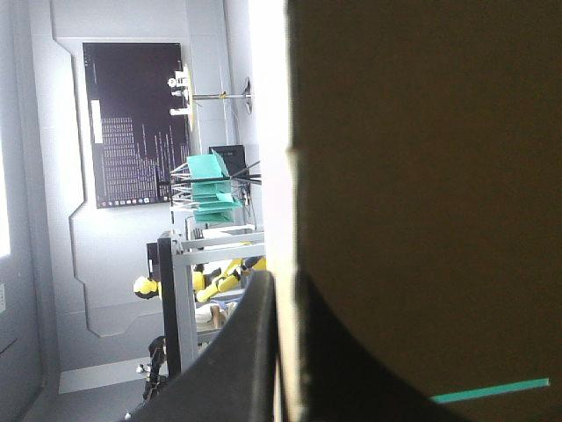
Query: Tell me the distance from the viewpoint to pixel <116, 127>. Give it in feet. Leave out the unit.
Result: 17.7
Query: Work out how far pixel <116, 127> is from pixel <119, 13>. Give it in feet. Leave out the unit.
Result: 4.7
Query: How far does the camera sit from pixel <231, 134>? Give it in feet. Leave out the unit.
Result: 18.4
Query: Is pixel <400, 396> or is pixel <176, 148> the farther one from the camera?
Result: pixel <176, 148>
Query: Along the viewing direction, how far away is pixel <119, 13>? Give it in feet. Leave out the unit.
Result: 17.9
